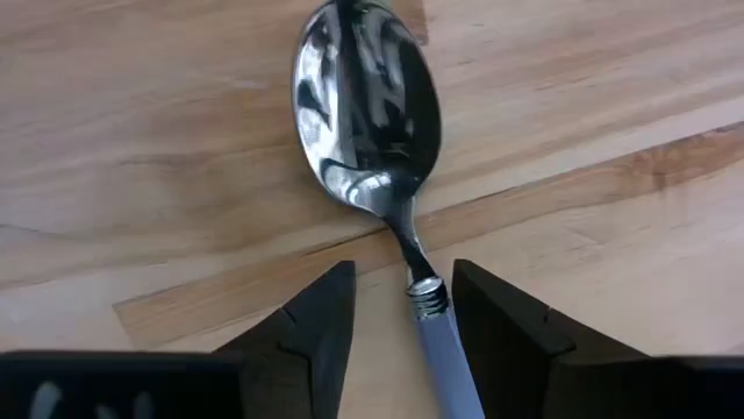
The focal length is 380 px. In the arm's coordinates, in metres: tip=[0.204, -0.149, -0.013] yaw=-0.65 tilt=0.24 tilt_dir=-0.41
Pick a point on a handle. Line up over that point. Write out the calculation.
Handle: at (448, 361)
Going straight down, the gripper lands at: (409, 278)
Error right in the picture ~ 0.010 m
Error up in the picture ~ -0.024 m
Picture right, in the arm's axes = (cos(yaw), sin(yaw)) = (cos(-0.65), sin(-0.65)) = (0.796, -0.605)
Picture up, in the arm's axes = (-sin(yaw), cos(yaw)) = (0.605, 0.796)
Move = error right * picture right + error up * picture up = 0.010 * (0.796, -0.605) + (-0.024) * (0.605, 0.796) = (-0.007, -0.025) m
Goal = tip + move = (0.204, -0.149) + (-0.007, -0.025) = (0.197, -0.174) m
Distance to move = sqrt((-0.007)**2 + (-0.025)**2) = 0.026 m
Lined up already (within 0.02 m)? 0.026 >= 0.02, so no
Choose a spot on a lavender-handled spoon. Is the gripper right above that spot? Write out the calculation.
Lavender-handled spoon: at (370, 111)
Going straight down, the gripper lands at: (409, 278)
Error right in the picture ~ -0.014 m
Error up in the picture ~ 0.048 m
Picture right, in the arm's axes = (cos(yaw), sin(yaw)) = (cos(-0.65), sin(-0.65)) = (0.796, -0.605)
Picture up, in the arm's axes = (-sin(yaw), cos(yaw)) = (0.605, 0.796)
Move = error right * picture right + error up * picture up = -0.014 * (0.796, -0.605) + 0.048 * (0.605, 0.796) = (0.018, 0.047) m
Goal = tip + move = (0.204, -0.149) + (0.018, 0.047) = (0.222, -0.102) m
Distance to move = sqrt(0.018**2 + 0.047**2) = 0.050 m
Lined up (within 0.02 m)? 0.050 >= 0.02, so no
